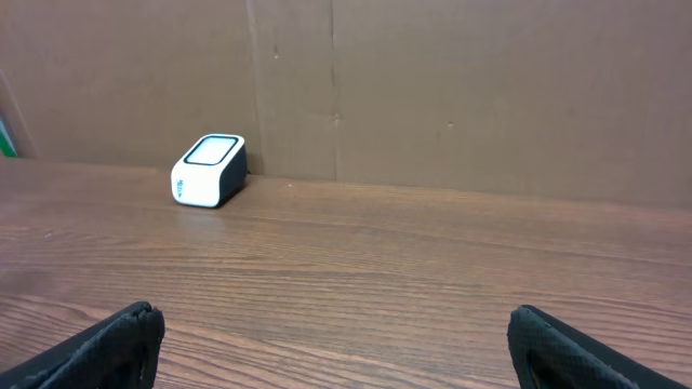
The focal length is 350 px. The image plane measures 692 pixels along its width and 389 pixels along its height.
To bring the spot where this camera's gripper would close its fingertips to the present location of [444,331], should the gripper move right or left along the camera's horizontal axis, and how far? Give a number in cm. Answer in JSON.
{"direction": "right", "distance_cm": 9.6}

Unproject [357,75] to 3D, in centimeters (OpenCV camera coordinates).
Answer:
(2.3, -19.2, 57.1)

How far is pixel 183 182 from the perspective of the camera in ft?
1.821

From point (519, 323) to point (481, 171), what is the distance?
54.0 centimetres

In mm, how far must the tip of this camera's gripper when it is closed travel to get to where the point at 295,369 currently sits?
232

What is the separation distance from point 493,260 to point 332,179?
33.2 centimetres

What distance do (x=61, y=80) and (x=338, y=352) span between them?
82.8 cm

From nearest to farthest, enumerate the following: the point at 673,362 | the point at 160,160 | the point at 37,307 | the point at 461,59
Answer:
the point at 673,362 → the point at 37,307 → the point at 461,59 → the point at 160,160

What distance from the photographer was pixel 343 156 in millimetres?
639

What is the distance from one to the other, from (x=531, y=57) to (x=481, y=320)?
0.384m

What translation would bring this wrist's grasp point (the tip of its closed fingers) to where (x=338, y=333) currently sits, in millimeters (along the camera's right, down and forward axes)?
(-4, 97, 233)

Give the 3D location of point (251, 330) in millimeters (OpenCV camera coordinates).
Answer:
(-87, 131, 334)

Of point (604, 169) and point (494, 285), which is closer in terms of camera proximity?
point (494, 285)

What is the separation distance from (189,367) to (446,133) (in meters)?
0.480

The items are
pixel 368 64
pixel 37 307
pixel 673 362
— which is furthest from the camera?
pixel 368 64

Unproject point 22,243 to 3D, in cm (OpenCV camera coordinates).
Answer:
(-44.3, 7.0, 48.0)

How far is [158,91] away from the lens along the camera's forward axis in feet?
2.241

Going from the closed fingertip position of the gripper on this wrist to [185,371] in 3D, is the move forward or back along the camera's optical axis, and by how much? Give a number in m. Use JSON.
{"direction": "forward", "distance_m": 0.199}

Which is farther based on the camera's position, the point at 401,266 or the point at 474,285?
the point at 401,266

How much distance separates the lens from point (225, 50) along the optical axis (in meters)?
0.609

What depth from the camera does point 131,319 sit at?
0.081 meters

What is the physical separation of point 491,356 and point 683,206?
0.482m

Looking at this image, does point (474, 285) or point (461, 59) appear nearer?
point (474, 285)

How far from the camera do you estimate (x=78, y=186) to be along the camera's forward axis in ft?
2.165

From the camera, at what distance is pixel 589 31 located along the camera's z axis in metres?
0.473

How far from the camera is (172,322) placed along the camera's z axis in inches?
13.49

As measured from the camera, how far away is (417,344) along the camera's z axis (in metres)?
0.315
